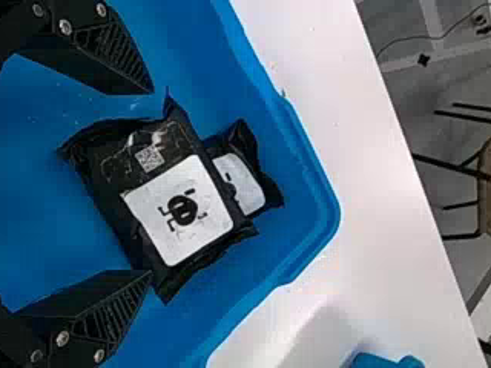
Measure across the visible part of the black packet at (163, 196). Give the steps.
Physical span ≈ 12.8 cm
Edges: (114, 120), (208, 264)
Span in the image = √((208 − 114)² + (264 − 120)²) = 172 px
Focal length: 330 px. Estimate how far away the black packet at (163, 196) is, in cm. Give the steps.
Distance from the camera = focal length × physical span / span in the image = 330 × 12.8 / 172 = 24.6 cm
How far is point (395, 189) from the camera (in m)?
0.444
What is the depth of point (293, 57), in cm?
33.4
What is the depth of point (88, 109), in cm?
23.6
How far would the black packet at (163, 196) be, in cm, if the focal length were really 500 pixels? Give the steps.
Distance from the camera = focal length × physical span / span in the image = 500 × 12.8 / 172 = 37.2 cm
